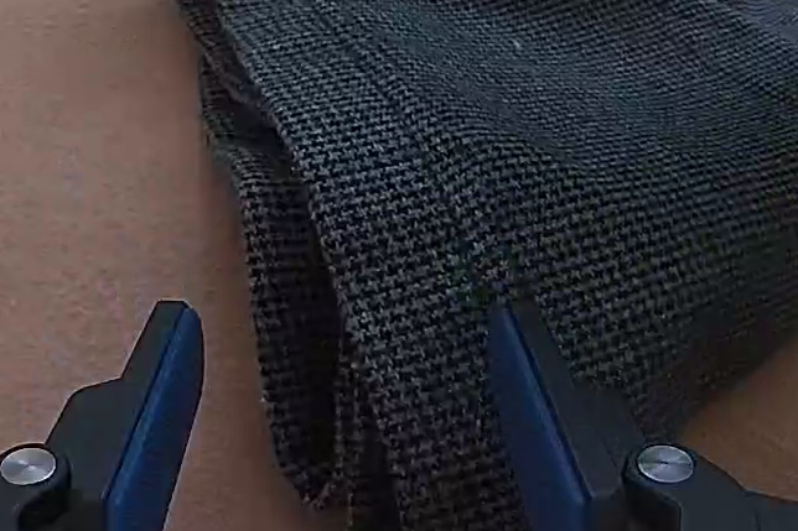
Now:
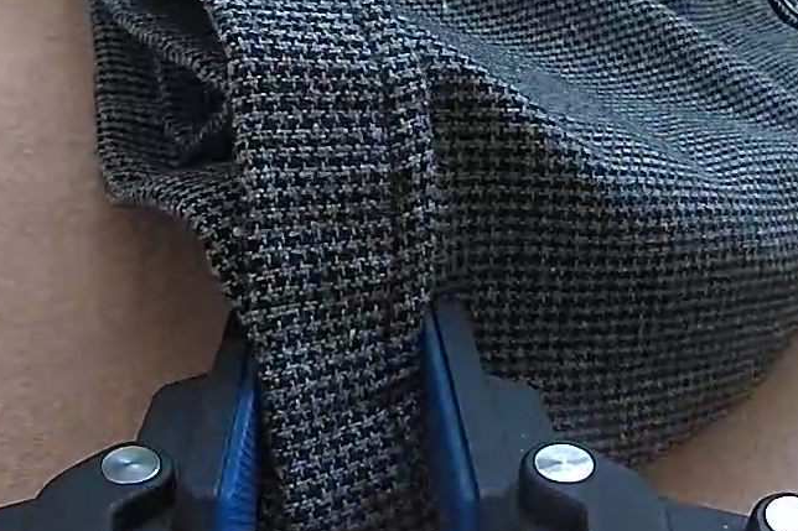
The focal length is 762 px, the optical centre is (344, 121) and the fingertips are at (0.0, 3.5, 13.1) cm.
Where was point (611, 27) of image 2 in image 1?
[671, 40]
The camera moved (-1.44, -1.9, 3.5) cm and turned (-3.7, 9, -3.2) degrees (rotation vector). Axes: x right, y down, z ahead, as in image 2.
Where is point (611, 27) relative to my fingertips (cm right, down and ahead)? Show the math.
Same point in image 1: (671, 40)
Lens distortion: too large to triangulate
Depth ≈ 21.1 cm
Right of the camera ≈ 7.8 cm
Down from the camera ≈ -2.7 cm
From the fingertips = (right, down, depth) - fingertips = (7.8, -2.7, 21.1) - (0.0, 3.5, 13.1) = (7.8, -6.2, 8.0) cm
Between the fingers? no
